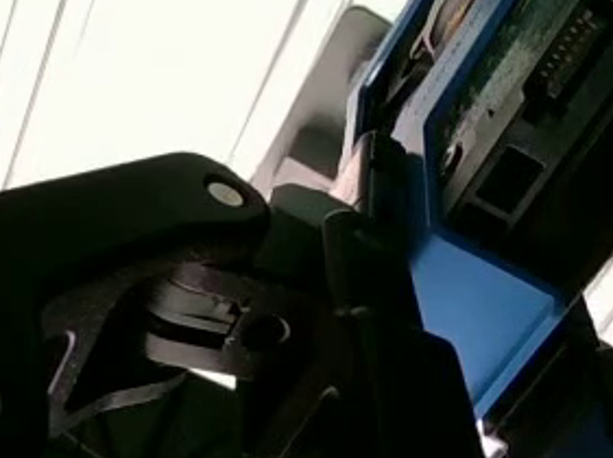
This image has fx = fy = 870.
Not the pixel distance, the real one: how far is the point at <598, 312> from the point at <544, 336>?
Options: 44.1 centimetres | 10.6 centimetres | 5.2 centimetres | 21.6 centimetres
44.1 centimetres
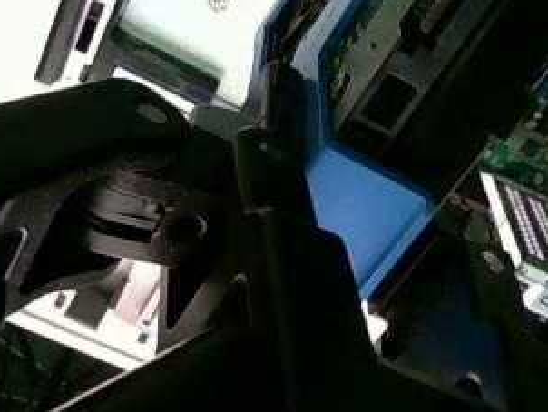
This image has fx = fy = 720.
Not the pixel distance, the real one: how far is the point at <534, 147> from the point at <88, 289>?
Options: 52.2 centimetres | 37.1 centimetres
37.1 centimetres
